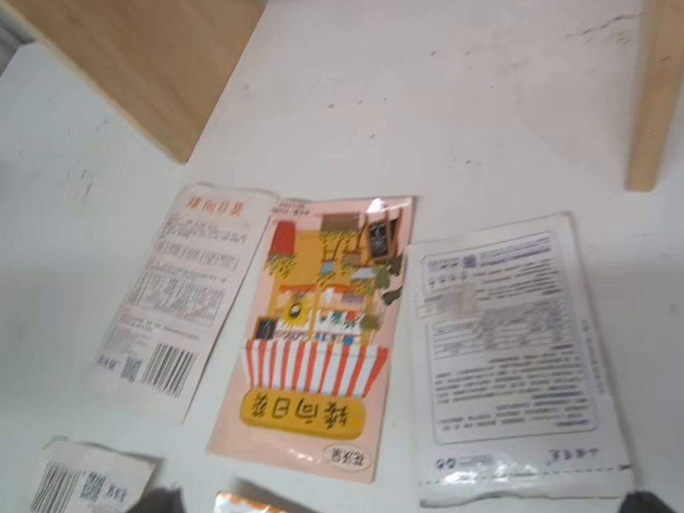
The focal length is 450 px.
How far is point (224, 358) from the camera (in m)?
0.323
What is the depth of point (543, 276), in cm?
27.0
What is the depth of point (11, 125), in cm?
58.5
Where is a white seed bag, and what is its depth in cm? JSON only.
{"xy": [509, 358], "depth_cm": 25.6}
